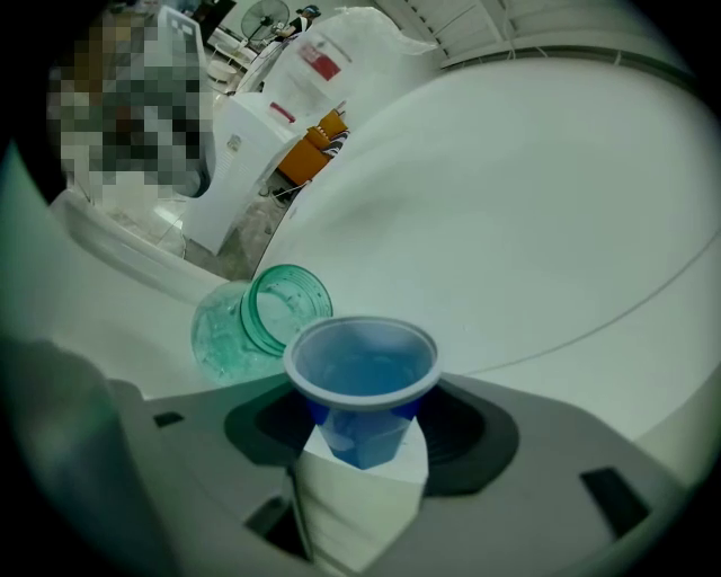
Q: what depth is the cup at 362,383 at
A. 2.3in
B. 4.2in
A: B
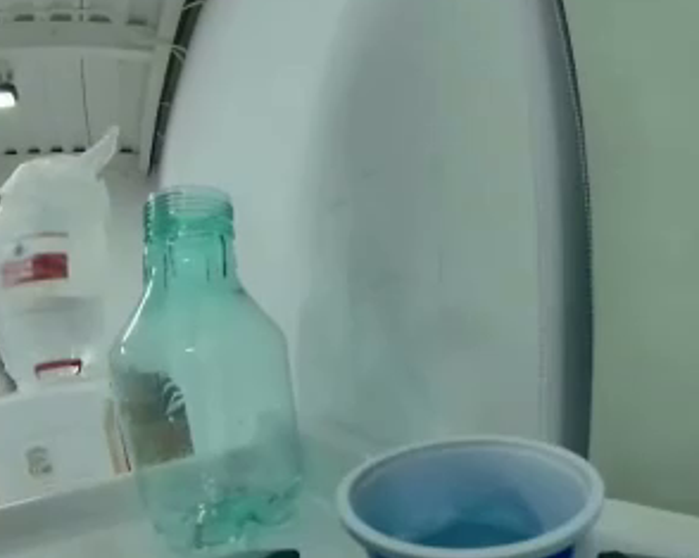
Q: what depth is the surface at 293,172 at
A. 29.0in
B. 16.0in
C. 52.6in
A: B
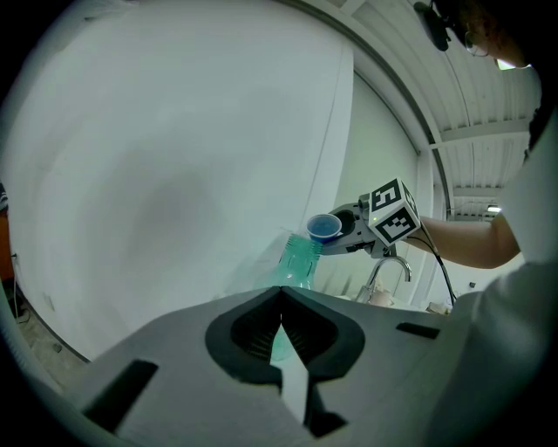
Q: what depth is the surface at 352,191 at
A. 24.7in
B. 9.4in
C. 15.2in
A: A
